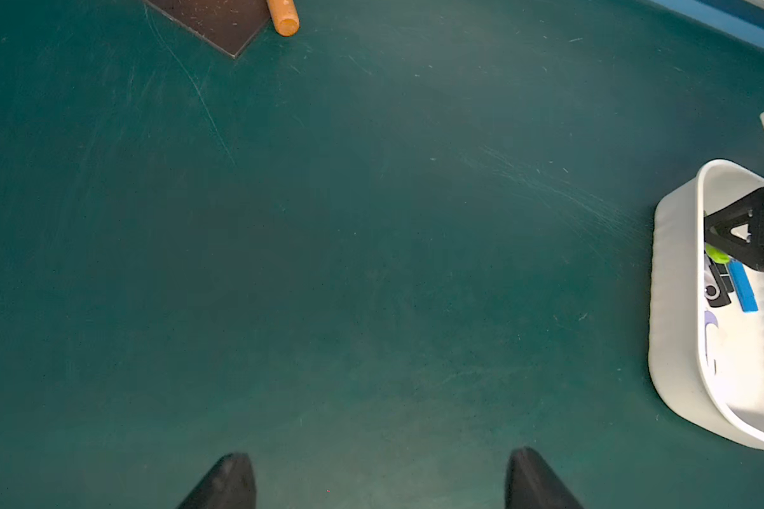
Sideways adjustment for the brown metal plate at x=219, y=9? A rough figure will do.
15cm to the left
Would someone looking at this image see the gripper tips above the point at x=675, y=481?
Yes
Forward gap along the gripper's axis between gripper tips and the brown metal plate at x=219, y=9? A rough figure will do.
About 35cm
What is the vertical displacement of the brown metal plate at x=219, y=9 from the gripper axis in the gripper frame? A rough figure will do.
6cm up
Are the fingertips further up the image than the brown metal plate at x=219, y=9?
No
